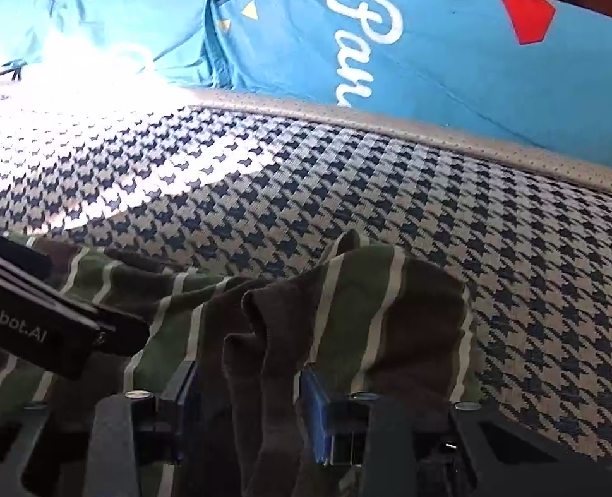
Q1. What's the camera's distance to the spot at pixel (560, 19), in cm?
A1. 39.5

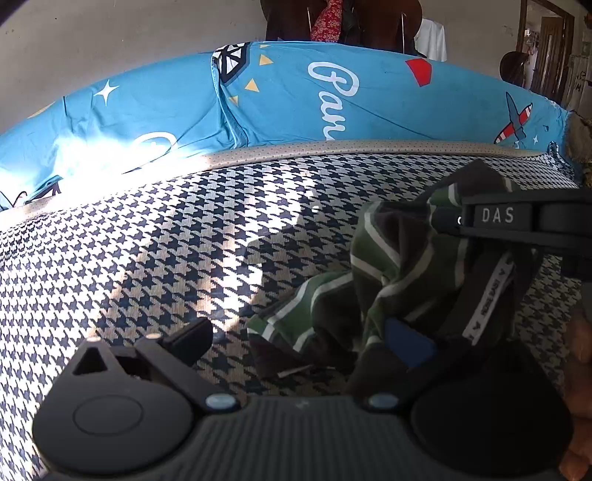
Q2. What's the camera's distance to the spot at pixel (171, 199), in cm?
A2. 31.6

